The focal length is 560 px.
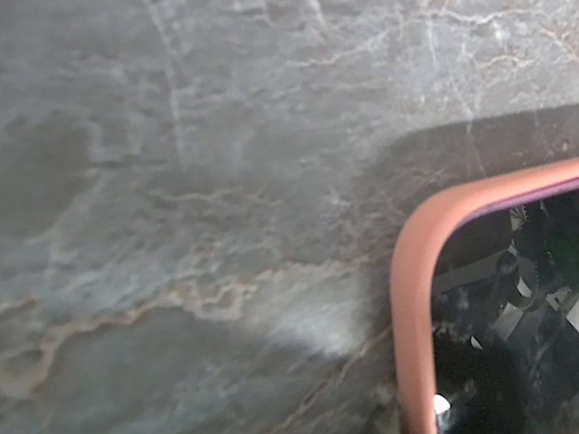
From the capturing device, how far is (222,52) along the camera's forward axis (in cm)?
8.4

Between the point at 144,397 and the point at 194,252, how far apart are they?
0.74 inches

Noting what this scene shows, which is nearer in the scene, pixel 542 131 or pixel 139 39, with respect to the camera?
pixel 139 39

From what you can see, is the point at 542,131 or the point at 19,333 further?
the point at 542,131

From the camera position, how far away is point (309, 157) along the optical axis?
0.091 meters

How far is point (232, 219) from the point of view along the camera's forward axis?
8.9 centimetres

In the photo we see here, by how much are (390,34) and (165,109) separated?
0.036 metres

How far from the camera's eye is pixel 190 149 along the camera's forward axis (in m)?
0.085

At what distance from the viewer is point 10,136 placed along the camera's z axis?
0.079m

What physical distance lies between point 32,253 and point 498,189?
66 millimetres

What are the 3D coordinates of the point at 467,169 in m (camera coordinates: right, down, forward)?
(0.033, -0.008, 0.101)

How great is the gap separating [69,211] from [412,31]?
0.180 ft

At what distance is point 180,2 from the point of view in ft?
0.265

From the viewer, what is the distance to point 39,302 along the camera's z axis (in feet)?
0.275

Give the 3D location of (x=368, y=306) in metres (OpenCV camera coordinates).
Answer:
(0.014, 0.014, 0.099)

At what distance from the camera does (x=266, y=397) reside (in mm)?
96

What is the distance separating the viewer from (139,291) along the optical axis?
8.7cm

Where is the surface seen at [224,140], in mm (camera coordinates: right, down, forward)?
(-8, -11, 86)

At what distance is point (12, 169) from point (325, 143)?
3.9 cm
